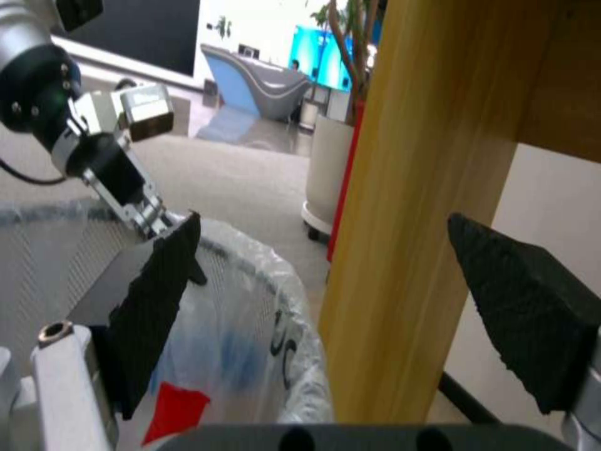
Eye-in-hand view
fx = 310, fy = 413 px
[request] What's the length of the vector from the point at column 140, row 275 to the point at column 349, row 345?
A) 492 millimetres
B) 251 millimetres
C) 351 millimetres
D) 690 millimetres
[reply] C) 351 millimetres
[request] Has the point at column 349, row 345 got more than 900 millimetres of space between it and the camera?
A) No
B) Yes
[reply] A) No
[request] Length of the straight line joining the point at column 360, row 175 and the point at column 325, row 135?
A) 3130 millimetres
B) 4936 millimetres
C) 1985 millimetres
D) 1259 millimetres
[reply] D) 1259 millimetres
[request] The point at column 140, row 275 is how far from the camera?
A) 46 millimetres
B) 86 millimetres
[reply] B) 86 millimetres
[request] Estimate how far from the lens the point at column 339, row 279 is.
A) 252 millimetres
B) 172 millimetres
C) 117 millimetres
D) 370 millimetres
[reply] D) 370 millimetres
